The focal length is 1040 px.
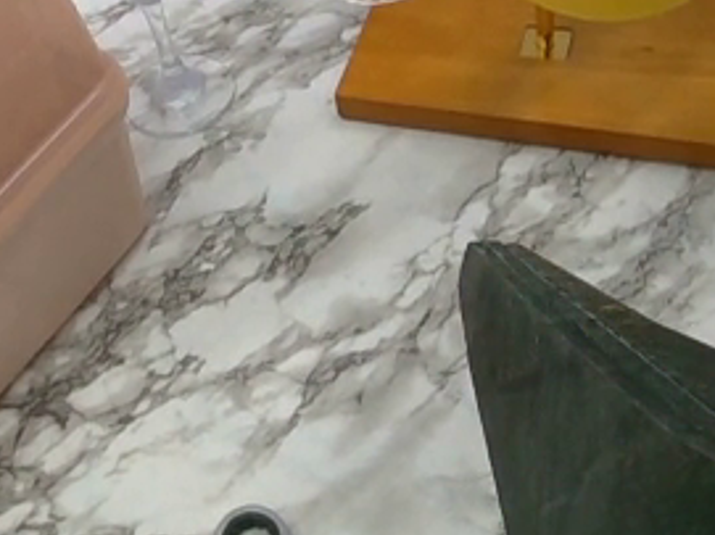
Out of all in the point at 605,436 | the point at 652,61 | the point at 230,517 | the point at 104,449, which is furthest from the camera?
the point at 652,61

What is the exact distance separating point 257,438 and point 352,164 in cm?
16.8

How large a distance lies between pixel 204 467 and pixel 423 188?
188 millimetres

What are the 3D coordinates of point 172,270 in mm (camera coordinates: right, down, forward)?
(-99, 1, 548)

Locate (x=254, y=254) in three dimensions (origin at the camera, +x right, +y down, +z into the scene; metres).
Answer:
(-0.055, -0.007, 0.548)

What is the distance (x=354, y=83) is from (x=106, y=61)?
0.164 m

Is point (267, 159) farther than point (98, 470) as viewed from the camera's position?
Yes

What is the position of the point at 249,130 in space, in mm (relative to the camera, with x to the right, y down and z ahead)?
(-64, -80, 600)

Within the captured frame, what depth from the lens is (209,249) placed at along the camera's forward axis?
553 mm

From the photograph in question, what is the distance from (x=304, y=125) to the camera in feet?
1.960

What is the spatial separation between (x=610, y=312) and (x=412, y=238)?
42.4cm

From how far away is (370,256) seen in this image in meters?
0.539

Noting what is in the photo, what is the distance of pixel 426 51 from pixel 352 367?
0.196 metres

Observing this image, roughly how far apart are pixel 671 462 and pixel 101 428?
437mm

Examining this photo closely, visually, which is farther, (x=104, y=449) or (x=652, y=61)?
(x=652, y=61)

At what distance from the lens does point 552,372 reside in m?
0.118

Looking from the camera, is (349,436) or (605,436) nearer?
(605,436)

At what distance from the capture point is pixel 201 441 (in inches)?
19.24

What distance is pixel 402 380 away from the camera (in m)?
0.497

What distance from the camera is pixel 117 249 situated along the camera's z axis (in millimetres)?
536

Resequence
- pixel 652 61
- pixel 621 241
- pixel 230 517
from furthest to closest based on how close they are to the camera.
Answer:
pixel 652 61 > pixel 621 241 > pixel 230 517

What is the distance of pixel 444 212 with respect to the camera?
551mm

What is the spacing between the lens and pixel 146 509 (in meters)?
0.471
